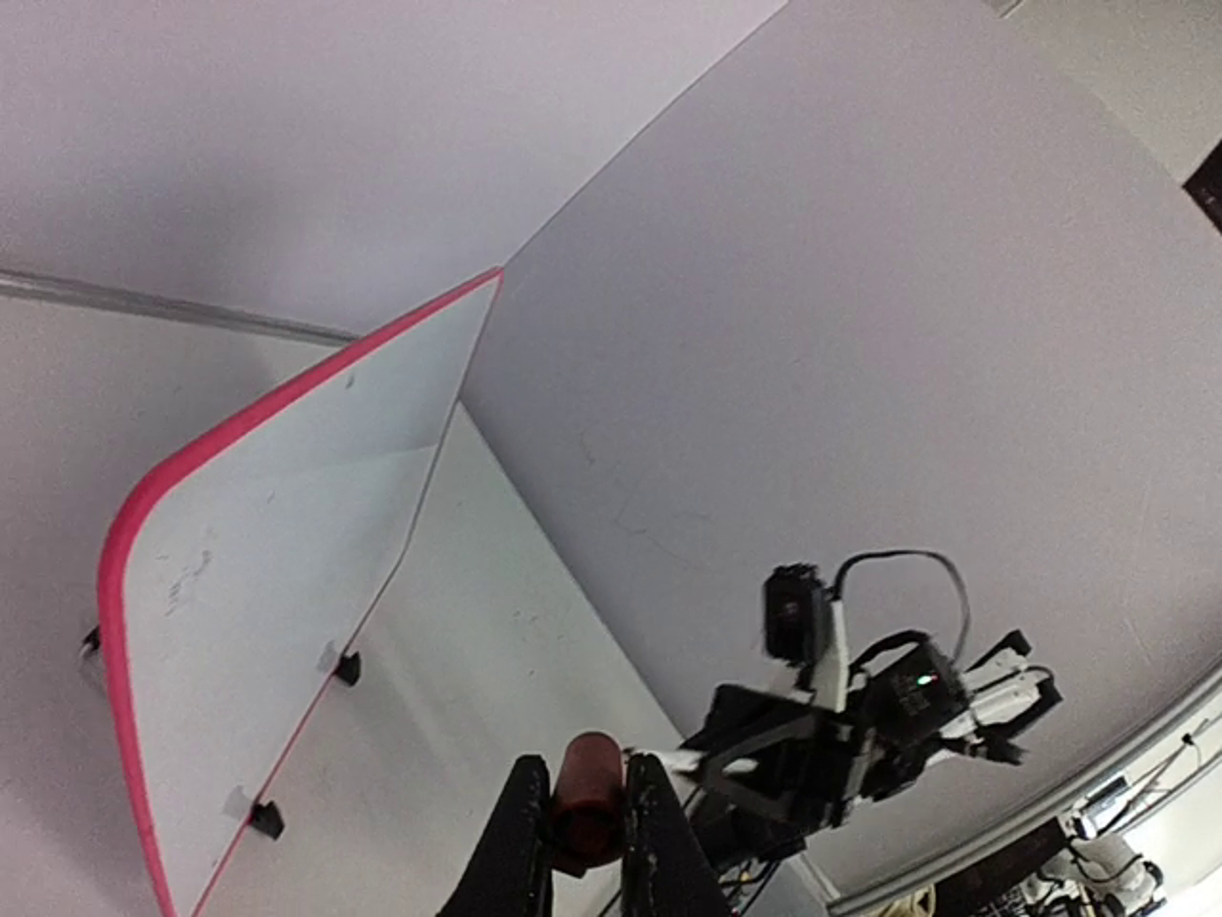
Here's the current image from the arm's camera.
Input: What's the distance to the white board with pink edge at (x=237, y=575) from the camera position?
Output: 7.9 inches
